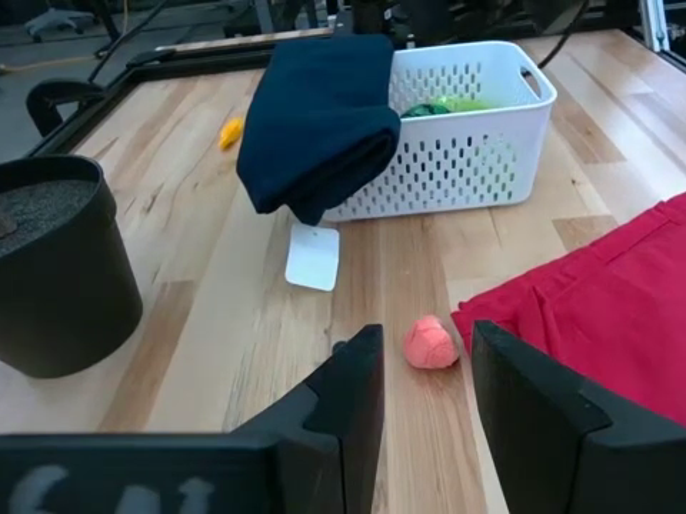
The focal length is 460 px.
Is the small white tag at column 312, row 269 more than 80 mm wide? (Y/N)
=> N
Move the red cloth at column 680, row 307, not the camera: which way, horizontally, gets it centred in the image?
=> left
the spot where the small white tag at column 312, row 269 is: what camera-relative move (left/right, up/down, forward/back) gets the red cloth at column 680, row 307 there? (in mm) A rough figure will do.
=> left: 221 mm, then up: 22 mm, then forward: 56 mm
